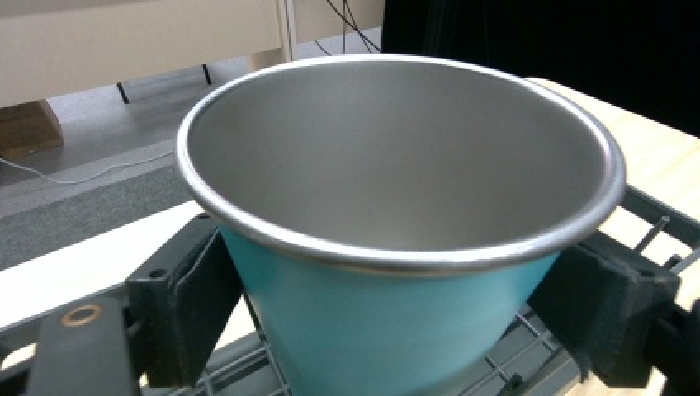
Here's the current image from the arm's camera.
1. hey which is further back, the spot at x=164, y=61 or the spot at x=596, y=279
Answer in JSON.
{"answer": "spot at x=164, y=61"}
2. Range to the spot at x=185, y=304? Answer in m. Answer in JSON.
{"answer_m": 0.069}
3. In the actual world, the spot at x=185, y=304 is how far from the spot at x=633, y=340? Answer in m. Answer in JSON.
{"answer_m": 0.085}
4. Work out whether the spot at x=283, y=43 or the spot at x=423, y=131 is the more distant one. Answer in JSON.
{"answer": "spot at x=283, y=43"}
